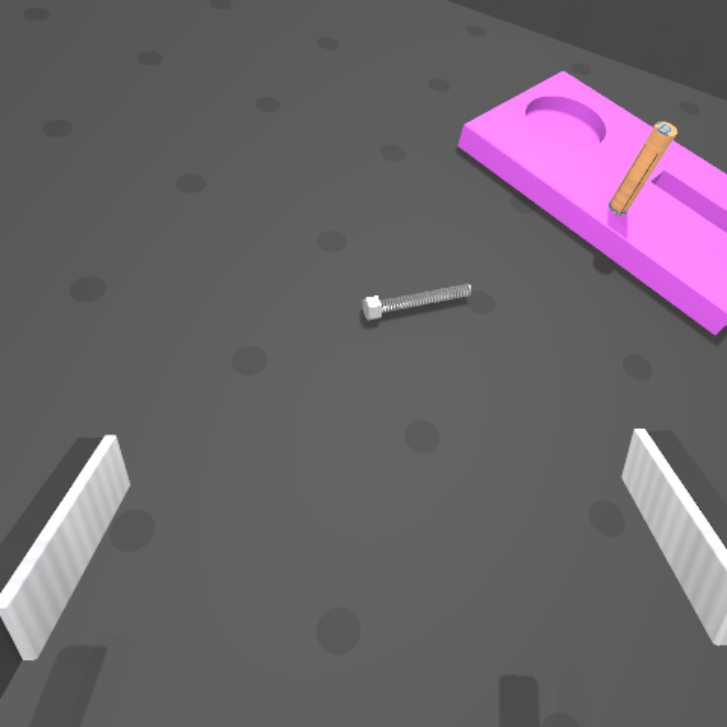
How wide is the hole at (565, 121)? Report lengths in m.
0.032 metres
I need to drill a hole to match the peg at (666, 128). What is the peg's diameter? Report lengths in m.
0.007 metres
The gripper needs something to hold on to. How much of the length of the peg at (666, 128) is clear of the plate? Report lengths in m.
0.031 metres
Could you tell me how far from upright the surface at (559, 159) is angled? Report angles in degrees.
90°
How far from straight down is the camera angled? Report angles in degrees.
33°
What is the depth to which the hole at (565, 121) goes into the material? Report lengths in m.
0.005 metres
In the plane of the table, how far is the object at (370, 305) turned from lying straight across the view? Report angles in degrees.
18°
